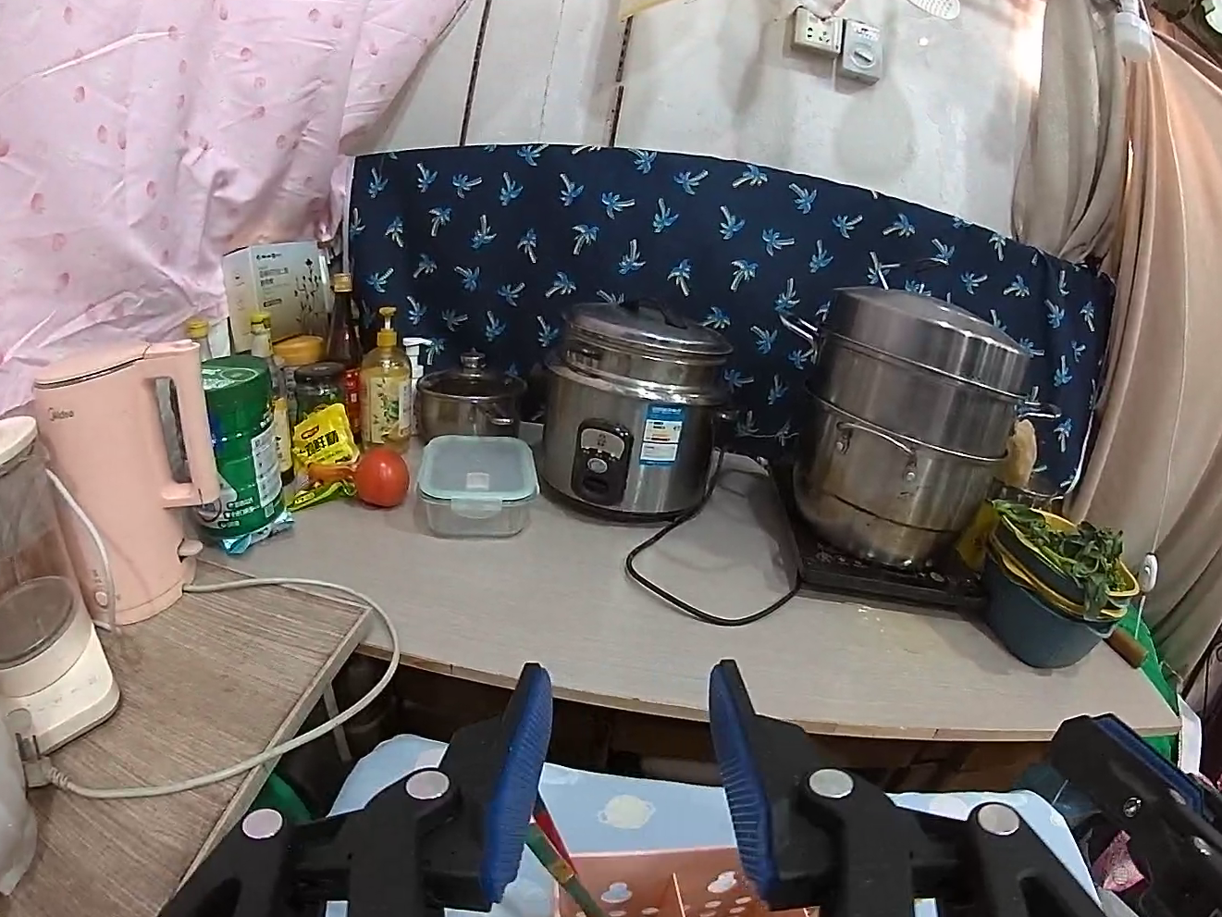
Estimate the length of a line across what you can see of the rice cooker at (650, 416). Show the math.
Actual span ≈ 22.3 cm
Edge pixels: (546, 403), (714, 425)
Span in the image = √((714 − 546)² + (425 − 403)²) = 169 px
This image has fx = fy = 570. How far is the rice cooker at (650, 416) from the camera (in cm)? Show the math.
Depth = focal length × actual span / span in the image = 570 × 22.3 / 169 = 75.2 cm
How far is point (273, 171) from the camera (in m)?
0.623
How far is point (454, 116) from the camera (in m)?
0.852
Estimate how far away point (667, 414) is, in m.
0.695
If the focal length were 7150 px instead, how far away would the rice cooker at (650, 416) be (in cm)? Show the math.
Depth = focal length × actual span / span in the image = 7150 × 22.3 / 169 = 943.5 cm
